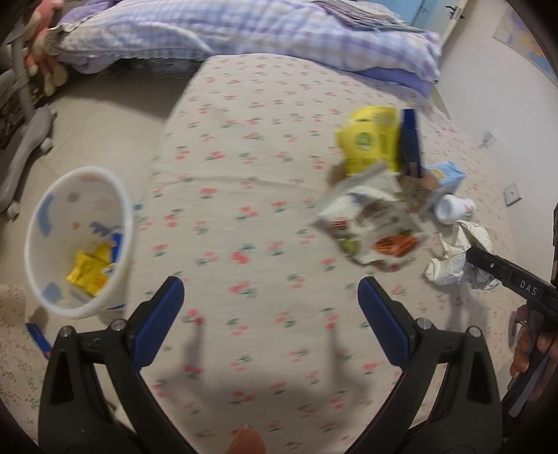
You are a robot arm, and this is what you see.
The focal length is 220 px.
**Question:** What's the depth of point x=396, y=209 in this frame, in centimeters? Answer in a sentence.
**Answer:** The z-distance from the camera to point x=396, y=209 is 16.0 cm.

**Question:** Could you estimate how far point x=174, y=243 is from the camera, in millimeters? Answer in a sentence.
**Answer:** From the lens, point x=174, y=243 is about 174 mm away.

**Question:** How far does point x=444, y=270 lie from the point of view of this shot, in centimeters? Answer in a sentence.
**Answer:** The camera is separated from point x=444, y=270 by 17.7 cm.

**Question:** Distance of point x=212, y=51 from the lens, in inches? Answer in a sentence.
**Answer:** Point x=212, y=51 appears at a camera distance of 15.7 in.

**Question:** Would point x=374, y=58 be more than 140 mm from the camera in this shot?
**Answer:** Yes.

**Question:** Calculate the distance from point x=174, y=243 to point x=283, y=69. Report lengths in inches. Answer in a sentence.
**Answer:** Measured in 3D, the distance from point x=174, y=243 to point x=283, y=69 is 12.8 in.

